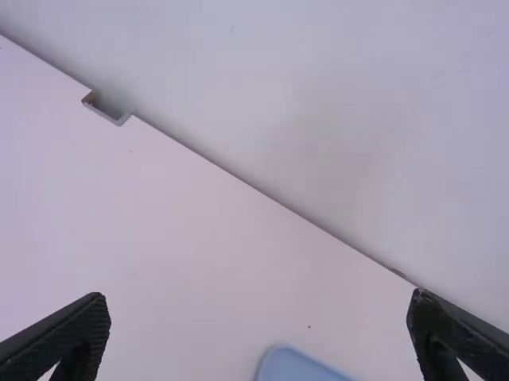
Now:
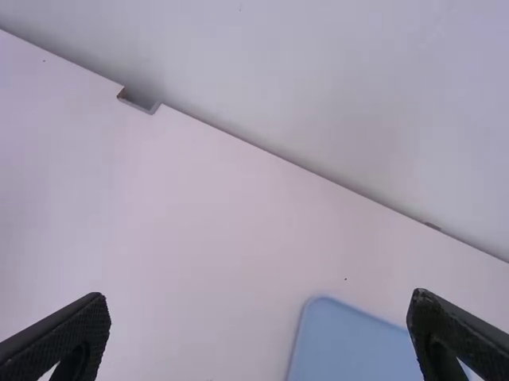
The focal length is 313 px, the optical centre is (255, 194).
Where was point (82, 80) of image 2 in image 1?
[43, 77]
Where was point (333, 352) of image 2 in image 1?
out of view
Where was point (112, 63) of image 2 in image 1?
[82, 63]
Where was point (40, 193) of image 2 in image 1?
out of view
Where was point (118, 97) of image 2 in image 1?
[84, 101]
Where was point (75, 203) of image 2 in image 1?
[12, 220]
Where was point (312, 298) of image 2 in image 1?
[274, 347]
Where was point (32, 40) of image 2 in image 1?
out of view
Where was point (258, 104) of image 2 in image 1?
[238, 131]
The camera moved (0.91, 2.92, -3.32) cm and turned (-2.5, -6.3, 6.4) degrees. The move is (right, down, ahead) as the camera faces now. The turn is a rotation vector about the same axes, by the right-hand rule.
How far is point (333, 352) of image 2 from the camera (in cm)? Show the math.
Same point in image 1: out of view, so can't triangulate
Depth ≈ 41.1 cm
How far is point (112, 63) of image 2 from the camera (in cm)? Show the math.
Same point in image 1: (82, 63)
Lens distortion: small
Corrected for the turn = (82, 63) rotated by (2.5, 6.3, -6.4) degrees = (108, 72)
Shift in y = 72 − 63 = 9 px, too small to triangulate
Depth ≈ 50.9 cm
